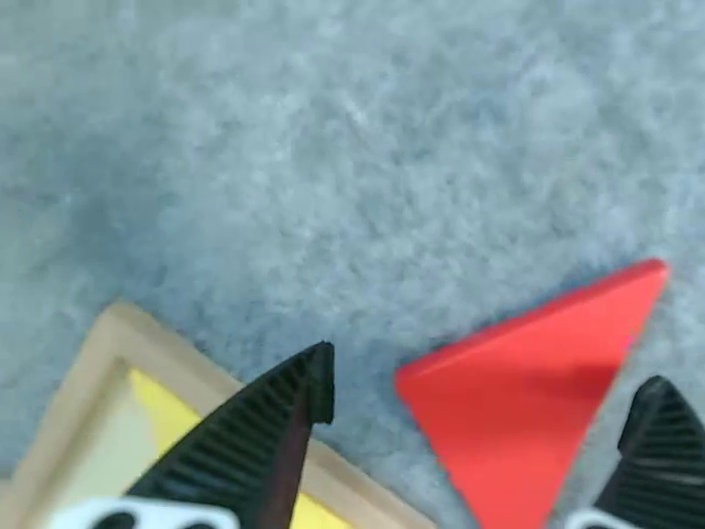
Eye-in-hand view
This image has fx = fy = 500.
Question: Depth reading at the desk at [387, 143]?
Answer: ~12.0 cm

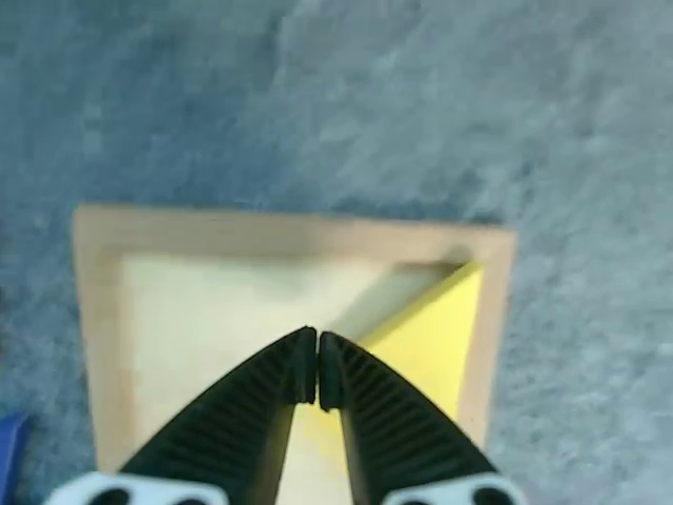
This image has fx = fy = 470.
Question: Depth reading at the square wooden tray at [294, 226]?
Answer: ~12.7 cm

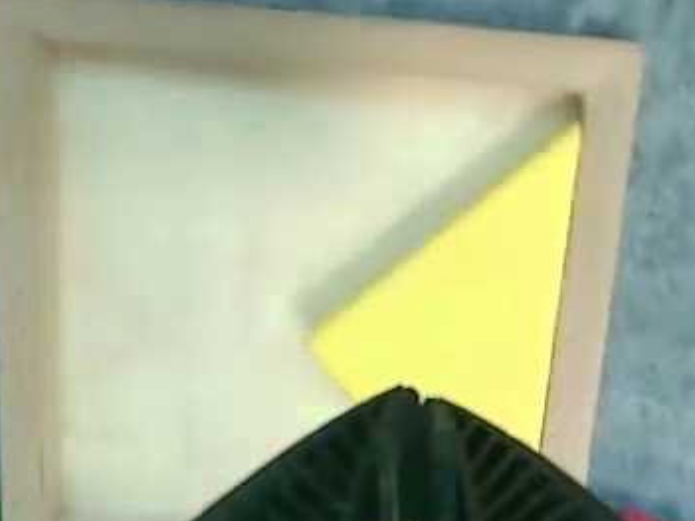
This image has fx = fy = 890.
Question: Depth reading at pixel [107, 313]?
Answer: ~19.2 cm

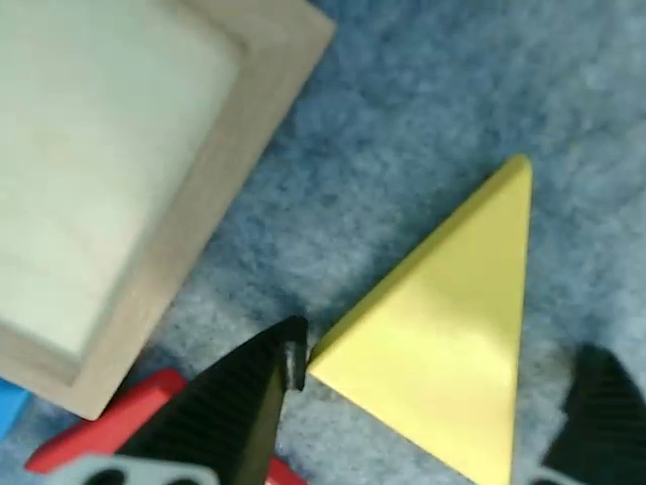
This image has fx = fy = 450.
Question: Depth reading at pixel [9, 182]?
Answer: ~10.0 cm

